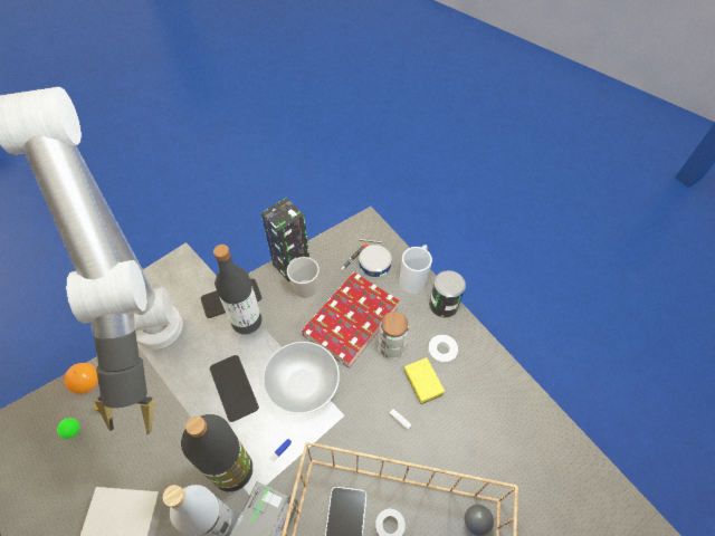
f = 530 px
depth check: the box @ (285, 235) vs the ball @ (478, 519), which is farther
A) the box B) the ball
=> A
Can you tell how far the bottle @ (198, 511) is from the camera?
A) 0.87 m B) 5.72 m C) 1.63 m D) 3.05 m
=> A
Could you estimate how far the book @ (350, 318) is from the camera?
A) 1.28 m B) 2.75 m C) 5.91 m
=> A
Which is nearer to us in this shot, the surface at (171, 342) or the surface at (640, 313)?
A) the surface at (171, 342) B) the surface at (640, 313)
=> A
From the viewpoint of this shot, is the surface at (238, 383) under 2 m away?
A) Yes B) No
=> A
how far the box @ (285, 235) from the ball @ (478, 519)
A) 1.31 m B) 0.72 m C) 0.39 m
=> B
